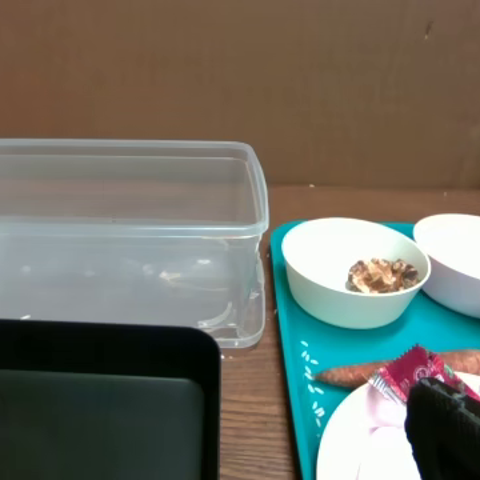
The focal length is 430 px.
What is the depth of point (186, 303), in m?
0.344
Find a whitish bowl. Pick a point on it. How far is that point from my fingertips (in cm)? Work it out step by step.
Where the fingertips would meet: at (200, 395), depth ~ 9.5 cm
Whitish bowl: at (327, 244), depth ~ 40.7 cm
Forward = object depth - fingertip depth = 40.7 - 9.5 = 31.2 cm
Right of the fingertips ~ 11.6 cm
Down from the fingertips ~ -3.2 cm
Total distance = sqrt(forward**2 + right**2 + down**2) = sqrt(31.2**2 + 11.6**2 + (-3.2)**2) = 33.4 cm
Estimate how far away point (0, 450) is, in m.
0.264
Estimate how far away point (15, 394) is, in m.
0.301
